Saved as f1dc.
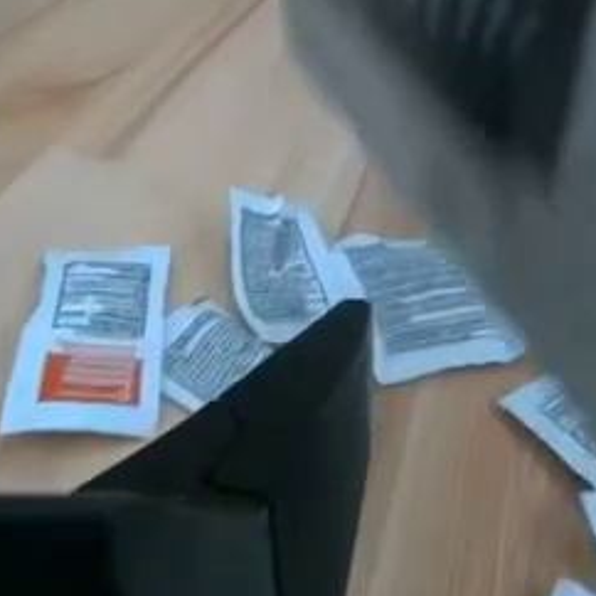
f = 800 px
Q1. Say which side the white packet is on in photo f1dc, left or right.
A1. left

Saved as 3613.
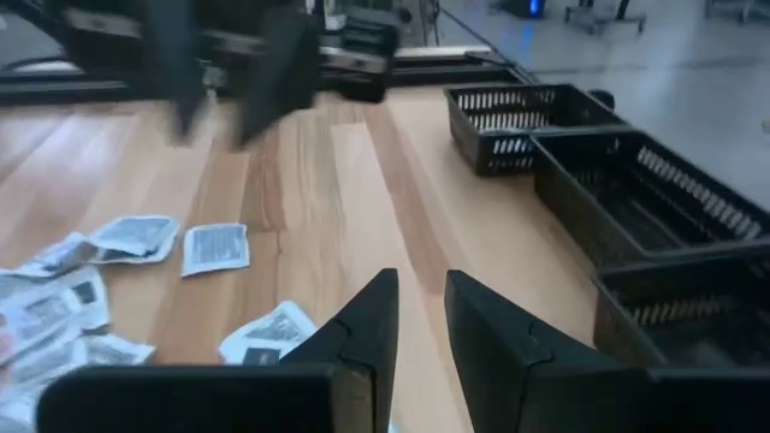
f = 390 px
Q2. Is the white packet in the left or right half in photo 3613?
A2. left

